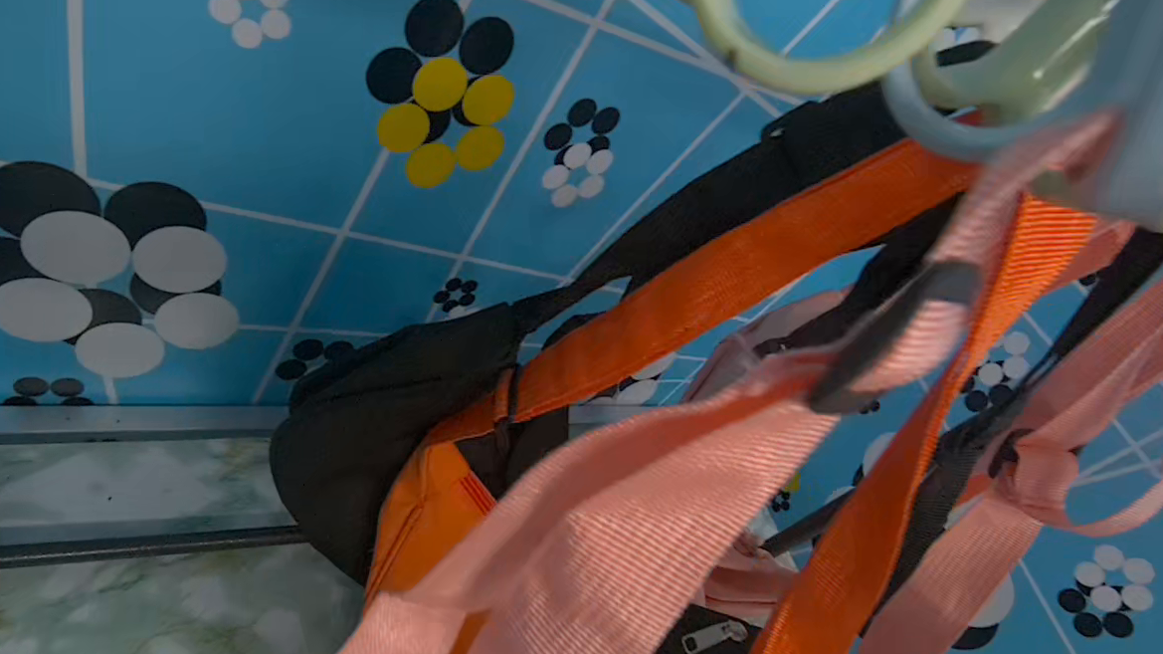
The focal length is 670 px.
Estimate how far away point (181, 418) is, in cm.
52.7
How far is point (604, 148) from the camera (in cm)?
48.1
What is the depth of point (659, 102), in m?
0.464
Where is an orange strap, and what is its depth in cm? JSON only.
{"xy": [853, 208], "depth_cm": 21.8}
